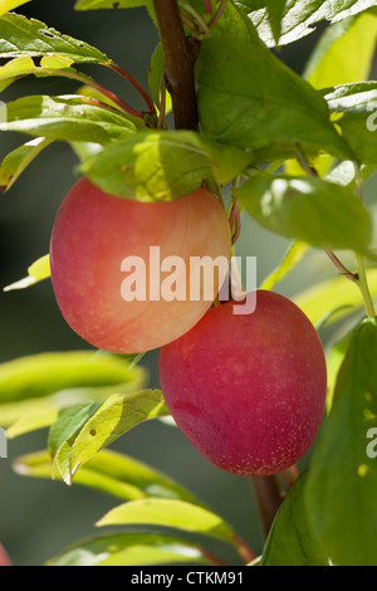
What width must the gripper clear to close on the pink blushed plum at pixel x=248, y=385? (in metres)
0.041 m
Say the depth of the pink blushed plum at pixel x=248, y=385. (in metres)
0.253 m
